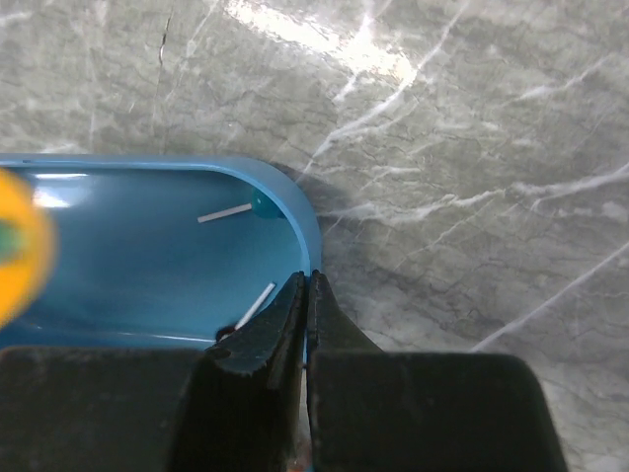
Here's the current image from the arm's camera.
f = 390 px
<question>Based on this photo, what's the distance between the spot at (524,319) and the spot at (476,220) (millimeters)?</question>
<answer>Just about 45 millimeters.</answer>
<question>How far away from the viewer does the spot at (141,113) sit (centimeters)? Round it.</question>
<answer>I'd estimate 19 centimeters.</answer>
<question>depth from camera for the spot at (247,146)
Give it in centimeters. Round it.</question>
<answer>18 centimeters or so.</answer>
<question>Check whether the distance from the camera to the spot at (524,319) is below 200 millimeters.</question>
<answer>Yes</answer>
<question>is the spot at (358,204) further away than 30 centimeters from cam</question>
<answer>No</answer>
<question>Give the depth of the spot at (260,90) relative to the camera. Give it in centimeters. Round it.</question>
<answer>Approximately 17 centimeters.</answer>
